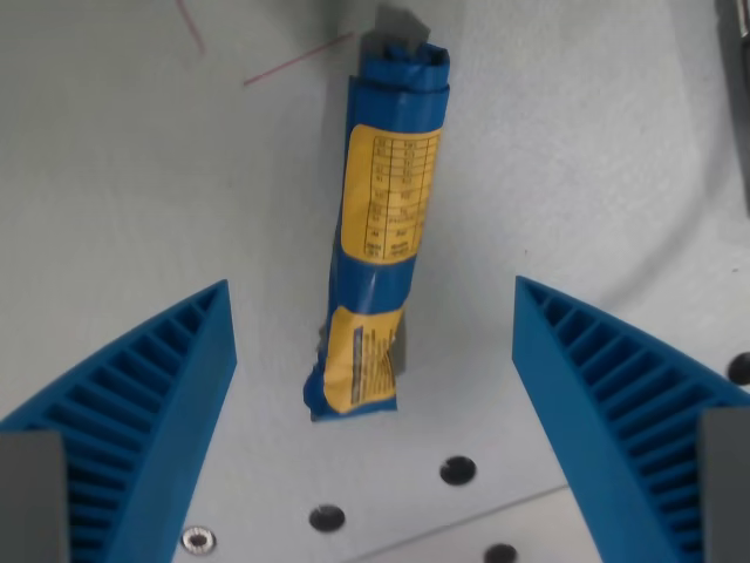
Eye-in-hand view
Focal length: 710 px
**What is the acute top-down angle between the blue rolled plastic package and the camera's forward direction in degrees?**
11°.

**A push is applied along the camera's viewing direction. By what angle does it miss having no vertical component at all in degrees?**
65°.

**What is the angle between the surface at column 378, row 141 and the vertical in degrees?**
61°.

